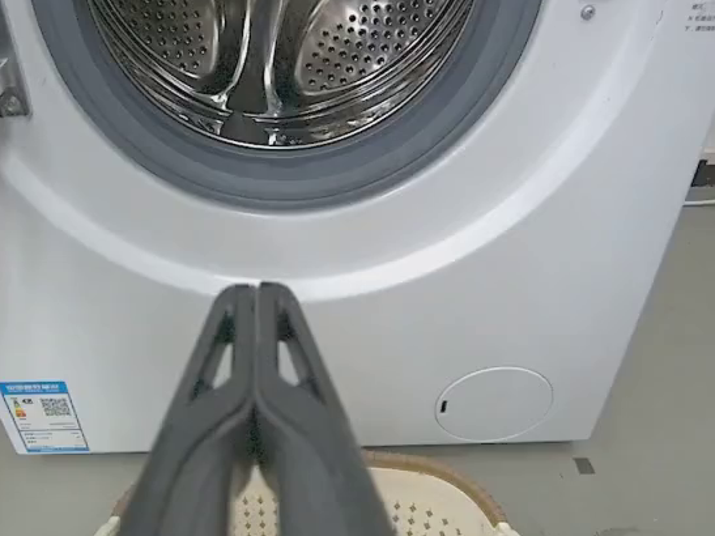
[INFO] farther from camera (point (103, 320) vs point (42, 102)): point (103, 320)
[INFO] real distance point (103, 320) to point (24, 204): 12.6 cm
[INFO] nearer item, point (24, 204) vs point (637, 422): point (24, 204)
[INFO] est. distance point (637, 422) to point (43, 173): 66.8 cm
